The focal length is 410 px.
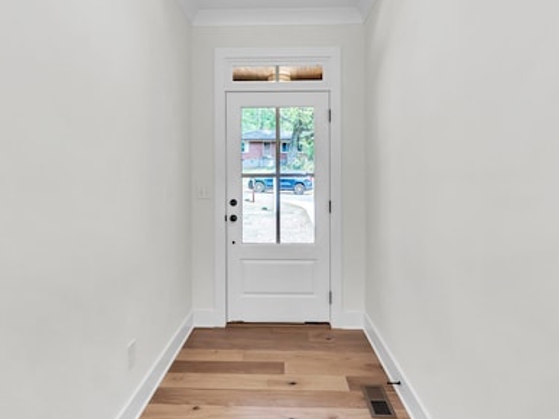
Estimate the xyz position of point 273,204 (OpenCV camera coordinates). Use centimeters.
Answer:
(-5, -5, 336)

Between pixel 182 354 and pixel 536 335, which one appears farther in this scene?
pixel 182 354

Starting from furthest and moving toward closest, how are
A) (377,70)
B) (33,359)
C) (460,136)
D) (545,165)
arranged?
(377,70)
(460,136)
(33,359)
(545,165)

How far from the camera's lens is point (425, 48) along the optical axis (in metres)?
1.85

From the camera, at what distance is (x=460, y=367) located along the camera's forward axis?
154cm

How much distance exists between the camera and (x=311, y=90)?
326 cm

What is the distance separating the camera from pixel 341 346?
2.99m

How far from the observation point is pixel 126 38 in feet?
6.21

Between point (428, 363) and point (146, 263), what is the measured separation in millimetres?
1494

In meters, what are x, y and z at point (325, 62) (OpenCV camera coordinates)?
(0.38, -1.20, 3.25)

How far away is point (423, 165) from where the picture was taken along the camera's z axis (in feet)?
6.23

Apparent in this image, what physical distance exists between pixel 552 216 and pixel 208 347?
8.22ft

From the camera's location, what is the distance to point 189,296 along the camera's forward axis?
129 inches

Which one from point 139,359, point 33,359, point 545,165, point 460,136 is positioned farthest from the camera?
point 139,359

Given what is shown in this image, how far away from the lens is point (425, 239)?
1.89m

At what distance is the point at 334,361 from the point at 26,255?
2091 mm

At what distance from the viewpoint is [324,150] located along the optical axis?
10.8 feet

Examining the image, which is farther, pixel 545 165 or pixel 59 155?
pixel 59 155

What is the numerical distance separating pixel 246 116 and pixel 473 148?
86.4 inches

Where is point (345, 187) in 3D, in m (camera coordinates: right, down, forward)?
(0.54, -0.19, 3.29)

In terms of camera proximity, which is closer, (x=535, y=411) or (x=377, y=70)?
(x=535, y=411)

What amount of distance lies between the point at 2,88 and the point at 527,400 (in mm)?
1641

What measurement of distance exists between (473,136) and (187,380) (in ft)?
6.81
